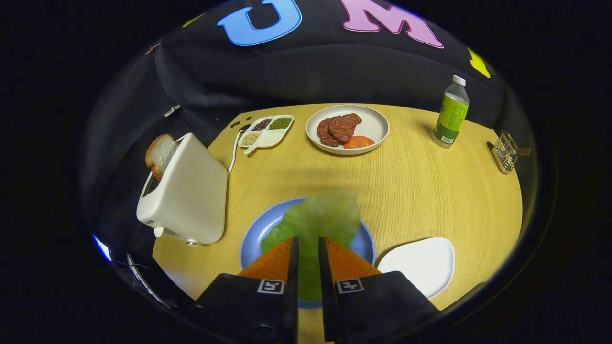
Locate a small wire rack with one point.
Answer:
(506, 152)

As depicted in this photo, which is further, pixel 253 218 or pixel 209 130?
pixel 209 130

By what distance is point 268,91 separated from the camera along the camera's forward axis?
0.53 meters

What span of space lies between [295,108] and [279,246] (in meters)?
0.55

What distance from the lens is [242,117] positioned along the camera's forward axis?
2.004ft

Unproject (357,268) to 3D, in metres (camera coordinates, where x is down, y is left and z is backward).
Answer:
(0.069, -0.031, -0.085)

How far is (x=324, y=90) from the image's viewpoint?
1.589 ft

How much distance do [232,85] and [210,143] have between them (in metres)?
0.44

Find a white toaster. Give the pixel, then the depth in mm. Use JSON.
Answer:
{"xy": [186, 191], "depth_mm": 196}

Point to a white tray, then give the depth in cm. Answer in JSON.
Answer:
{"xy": [420, 265], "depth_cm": 15.8}

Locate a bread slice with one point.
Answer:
[160,152]

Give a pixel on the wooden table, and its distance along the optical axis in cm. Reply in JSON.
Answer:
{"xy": [430, 191], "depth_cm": 23.0}

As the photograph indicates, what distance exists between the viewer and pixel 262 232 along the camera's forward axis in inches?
9.48

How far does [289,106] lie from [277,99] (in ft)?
0.25

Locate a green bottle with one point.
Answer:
[451, 113]

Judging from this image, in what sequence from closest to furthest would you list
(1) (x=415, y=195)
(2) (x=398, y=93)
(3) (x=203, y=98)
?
(1) (x=415, y=195) → (2) (x=398, y=93) → (3) (x=203, y=98)

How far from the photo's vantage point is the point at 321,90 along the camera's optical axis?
48.8cm

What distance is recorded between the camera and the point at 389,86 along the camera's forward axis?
15.65 inches

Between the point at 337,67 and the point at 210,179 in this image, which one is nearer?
the point at 210,179

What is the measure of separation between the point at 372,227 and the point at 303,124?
370 mm

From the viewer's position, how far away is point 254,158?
395 millimetres

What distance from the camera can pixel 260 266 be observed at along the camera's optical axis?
0.09 meters

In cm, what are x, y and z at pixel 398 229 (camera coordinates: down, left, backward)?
(9.3, -14.1, -21.1)
